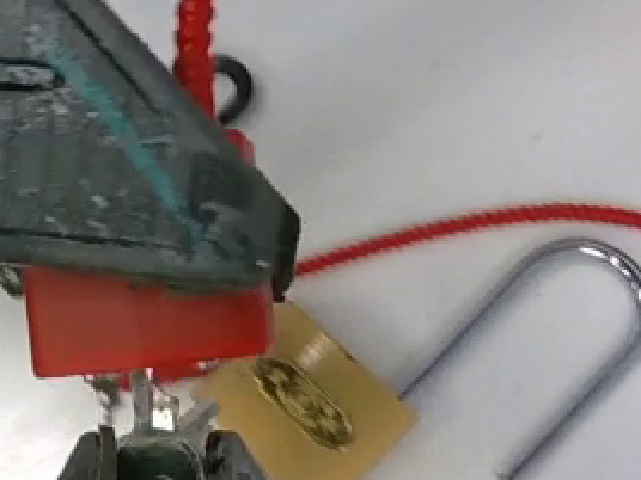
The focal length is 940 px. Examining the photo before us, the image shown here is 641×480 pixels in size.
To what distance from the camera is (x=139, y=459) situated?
0.132 m

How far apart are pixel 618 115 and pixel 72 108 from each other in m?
0.248

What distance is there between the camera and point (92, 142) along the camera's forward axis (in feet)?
0.376

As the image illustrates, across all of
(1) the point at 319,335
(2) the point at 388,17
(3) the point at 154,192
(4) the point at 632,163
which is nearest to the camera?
(3) the point at 154,192

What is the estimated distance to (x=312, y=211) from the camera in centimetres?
32.5

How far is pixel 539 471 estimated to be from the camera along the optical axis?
291 mm

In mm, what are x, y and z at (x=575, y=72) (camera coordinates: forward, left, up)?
(333, -83, 55)

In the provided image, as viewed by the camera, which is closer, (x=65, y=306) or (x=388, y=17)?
(x=65, y=306)

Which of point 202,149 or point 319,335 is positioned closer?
point 202,149

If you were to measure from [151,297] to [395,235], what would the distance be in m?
0.201

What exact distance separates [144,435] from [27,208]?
1.58 inches

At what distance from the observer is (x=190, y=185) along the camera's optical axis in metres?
0.114

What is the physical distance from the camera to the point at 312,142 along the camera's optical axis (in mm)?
333

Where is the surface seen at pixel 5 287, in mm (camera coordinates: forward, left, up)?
(308, 107, -16)

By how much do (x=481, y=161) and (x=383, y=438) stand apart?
100 millimetres

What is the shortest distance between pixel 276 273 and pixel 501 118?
226 millimetres

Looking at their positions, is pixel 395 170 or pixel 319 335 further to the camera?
pixel 395 170

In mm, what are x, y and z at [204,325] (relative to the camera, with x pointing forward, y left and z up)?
(121, 15, -11)

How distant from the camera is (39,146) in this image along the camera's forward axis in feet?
0.376

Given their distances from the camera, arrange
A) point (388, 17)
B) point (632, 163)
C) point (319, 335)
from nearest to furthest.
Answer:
point (319, 335) < point (632, 163) < point (388, 17)

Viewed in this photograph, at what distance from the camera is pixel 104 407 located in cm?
30.9

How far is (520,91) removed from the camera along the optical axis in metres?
0.333

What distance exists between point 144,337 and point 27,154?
0.092 feet
